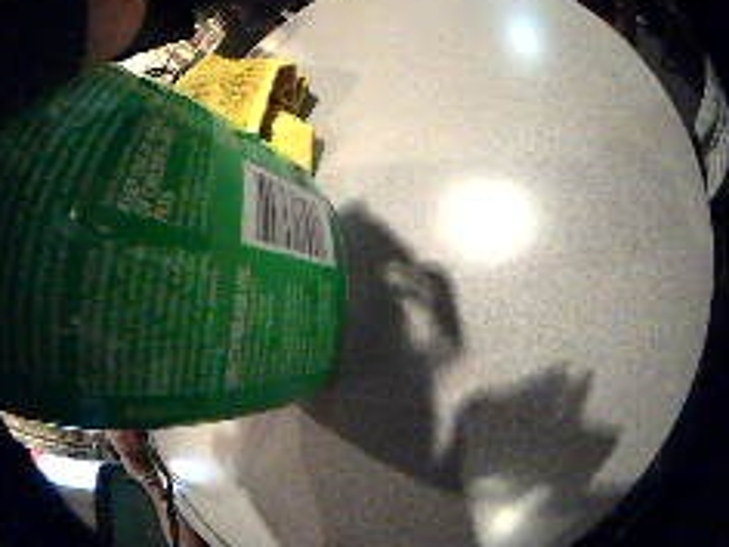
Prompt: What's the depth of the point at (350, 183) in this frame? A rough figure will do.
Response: I'd estimate 13 cm.

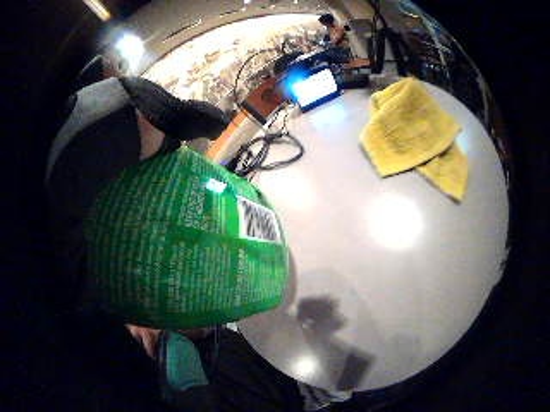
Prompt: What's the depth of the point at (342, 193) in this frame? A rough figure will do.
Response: I'd estimate 21 cm.

